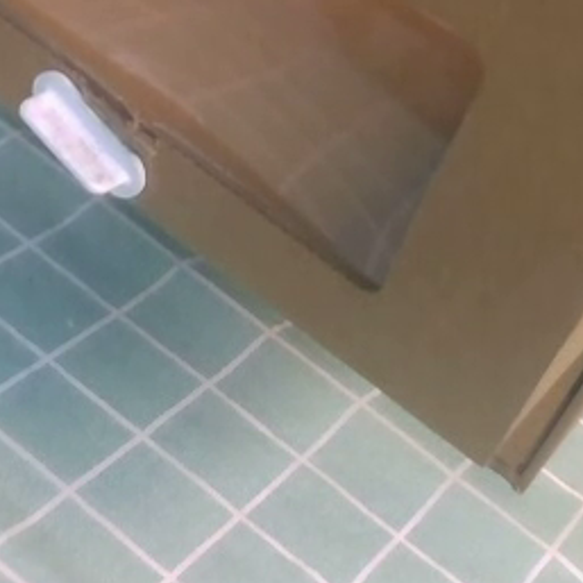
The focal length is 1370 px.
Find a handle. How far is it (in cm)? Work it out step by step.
Position in the image: (82, 144)
Endpoints: (32, 84), (132, 196)
Apparent size = sqrt((132 - 32)**2 + (196 - 84)**2) = 150 px
Real size ~ 3.8 cm
Depth = focal length * real size / apparent size = 1370 * 3.8 / 150 = 34.7 cm
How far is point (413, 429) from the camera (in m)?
0.551
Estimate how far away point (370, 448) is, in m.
0.536
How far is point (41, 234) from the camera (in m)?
0.556
